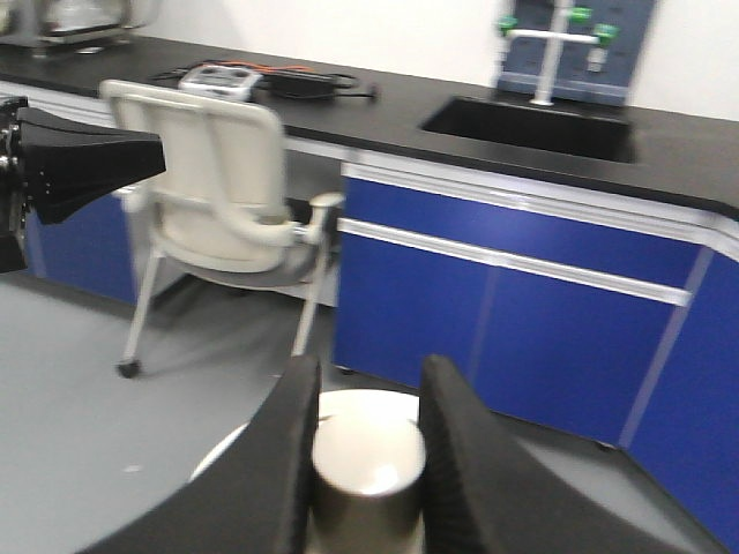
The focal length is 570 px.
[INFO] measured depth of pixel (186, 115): 1.17 m
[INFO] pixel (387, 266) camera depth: 1.42 m
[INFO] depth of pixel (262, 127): 1.16 m
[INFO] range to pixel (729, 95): 1.61 m
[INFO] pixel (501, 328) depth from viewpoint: 1.38 m
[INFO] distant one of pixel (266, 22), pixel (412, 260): pixel (266, 22)
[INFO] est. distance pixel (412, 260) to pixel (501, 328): 0.27 m
